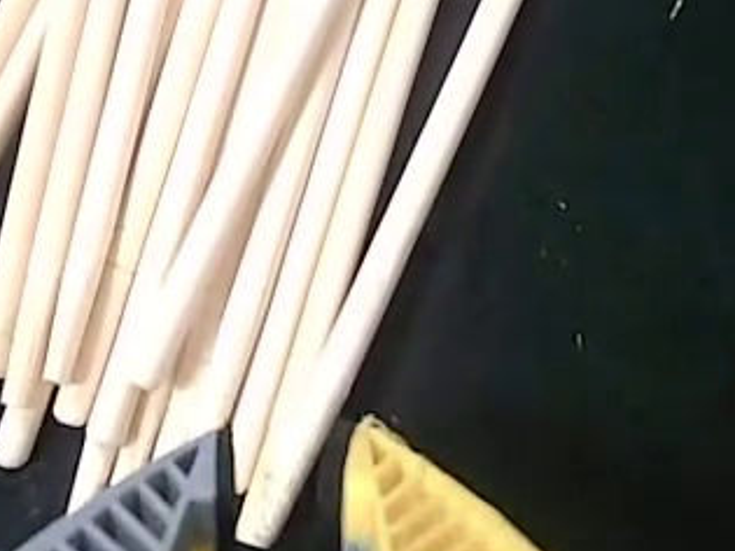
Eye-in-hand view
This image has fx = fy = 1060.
If I'm looking through this camera, how far away is the point at (92, 47) (meters)? Leave out the unit. -> 0.157
Please tell me the depth of the point at (283, 31) as seen from the camera. [meters] Leave out the unit. -> 0.156
Does the gap between the lens and the point at (59, 127) exceed 0.31m? True or false? -> False.
